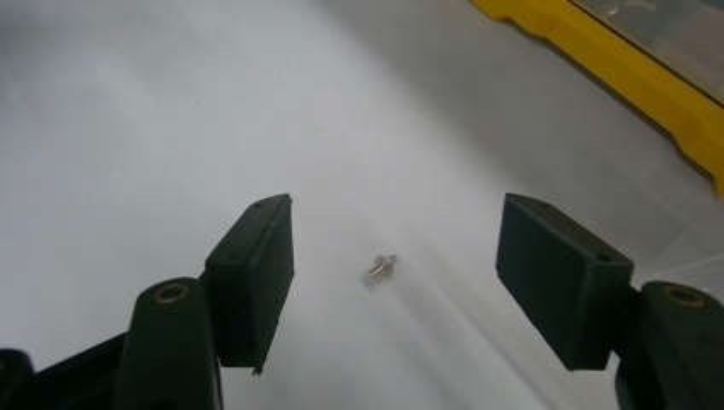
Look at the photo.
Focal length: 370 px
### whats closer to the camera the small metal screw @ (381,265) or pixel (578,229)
pixel (578,229)

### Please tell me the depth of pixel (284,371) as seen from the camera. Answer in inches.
about 5.7 inches

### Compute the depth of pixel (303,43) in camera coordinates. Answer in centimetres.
about 21.1 centimetres

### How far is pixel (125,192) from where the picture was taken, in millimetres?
about 177 millimetres

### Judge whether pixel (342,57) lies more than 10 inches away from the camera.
nope

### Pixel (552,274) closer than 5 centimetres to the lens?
nope

